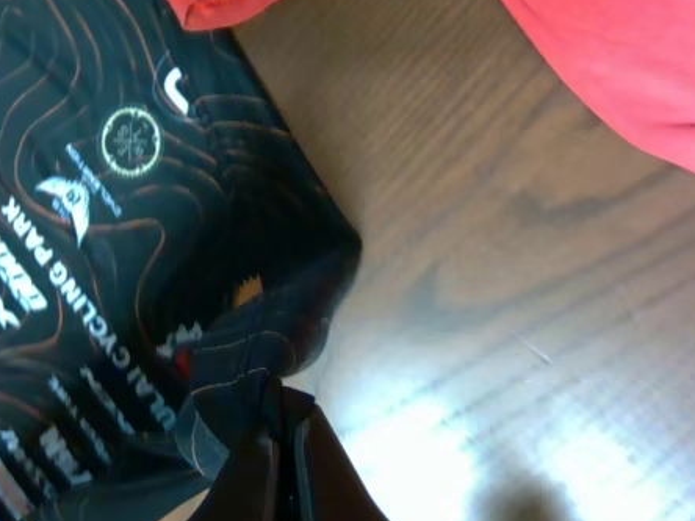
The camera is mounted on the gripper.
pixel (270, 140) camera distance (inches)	11.1
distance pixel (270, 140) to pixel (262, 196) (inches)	1.3
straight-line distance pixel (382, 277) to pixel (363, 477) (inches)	4.7
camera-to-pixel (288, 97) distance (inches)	11.0
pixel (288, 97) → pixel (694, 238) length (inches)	8.4
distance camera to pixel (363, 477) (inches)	11.8
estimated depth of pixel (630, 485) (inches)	11.1
